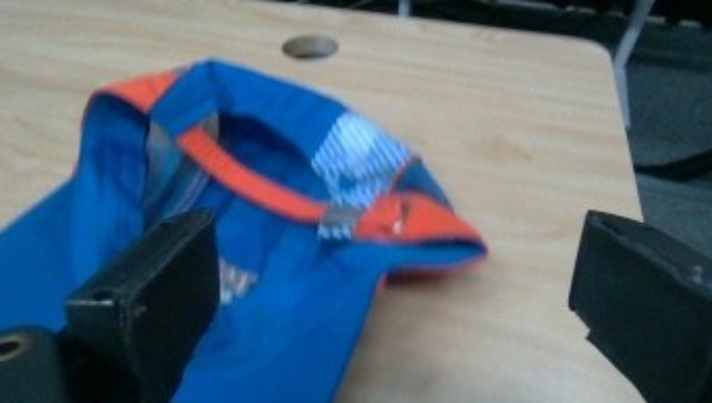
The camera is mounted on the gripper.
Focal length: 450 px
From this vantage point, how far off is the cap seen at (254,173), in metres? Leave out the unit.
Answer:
0.260
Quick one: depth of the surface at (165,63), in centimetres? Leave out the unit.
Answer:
38.1
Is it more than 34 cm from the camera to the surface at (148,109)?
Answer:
No
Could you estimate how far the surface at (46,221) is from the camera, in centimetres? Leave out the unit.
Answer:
23.8
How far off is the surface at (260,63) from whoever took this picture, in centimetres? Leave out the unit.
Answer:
38.1
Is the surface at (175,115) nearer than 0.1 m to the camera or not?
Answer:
No
